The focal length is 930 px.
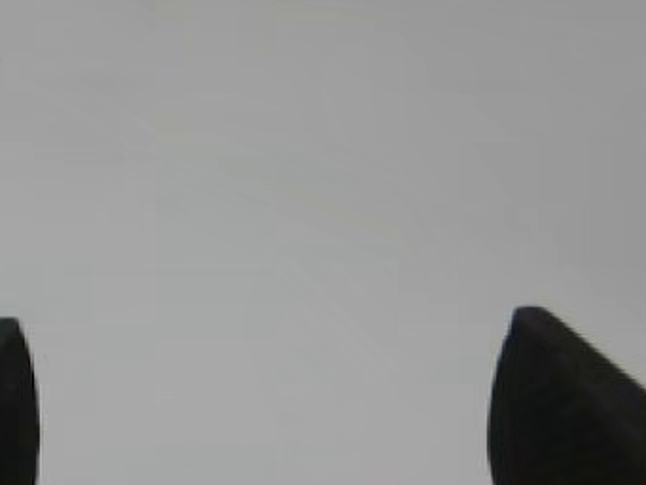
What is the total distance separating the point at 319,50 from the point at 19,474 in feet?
1.264

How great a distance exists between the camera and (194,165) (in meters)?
0.418

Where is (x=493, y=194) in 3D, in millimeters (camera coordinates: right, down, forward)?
(79, -23, 433)

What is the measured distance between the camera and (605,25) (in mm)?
517

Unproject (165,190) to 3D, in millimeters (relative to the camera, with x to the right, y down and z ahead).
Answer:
(-70, -23, 407)

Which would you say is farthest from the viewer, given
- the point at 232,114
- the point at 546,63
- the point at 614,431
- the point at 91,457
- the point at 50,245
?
the point at 546,63

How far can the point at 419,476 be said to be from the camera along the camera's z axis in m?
0.347

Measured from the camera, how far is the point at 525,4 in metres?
0.519

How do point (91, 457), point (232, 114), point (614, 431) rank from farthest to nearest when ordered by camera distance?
point (232, 114)
point (91, 457)
point (614, 431)

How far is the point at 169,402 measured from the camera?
349mm

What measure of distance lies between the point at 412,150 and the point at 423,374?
0.118 meters

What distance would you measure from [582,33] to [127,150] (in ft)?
0.848

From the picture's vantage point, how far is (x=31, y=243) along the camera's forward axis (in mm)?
381

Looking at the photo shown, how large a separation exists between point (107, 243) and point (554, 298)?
0.191 m

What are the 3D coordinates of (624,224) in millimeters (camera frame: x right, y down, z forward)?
(137, -9, 433)

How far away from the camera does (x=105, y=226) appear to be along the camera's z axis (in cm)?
39.2

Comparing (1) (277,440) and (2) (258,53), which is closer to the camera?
(1) (277,440)

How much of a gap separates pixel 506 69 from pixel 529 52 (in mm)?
21

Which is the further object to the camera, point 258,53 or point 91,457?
point 258,53

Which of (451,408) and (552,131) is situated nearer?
(451,408)

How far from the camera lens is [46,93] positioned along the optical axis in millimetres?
431

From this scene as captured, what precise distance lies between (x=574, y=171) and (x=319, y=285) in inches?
5.69

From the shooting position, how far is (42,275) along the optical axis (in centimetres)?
37.3
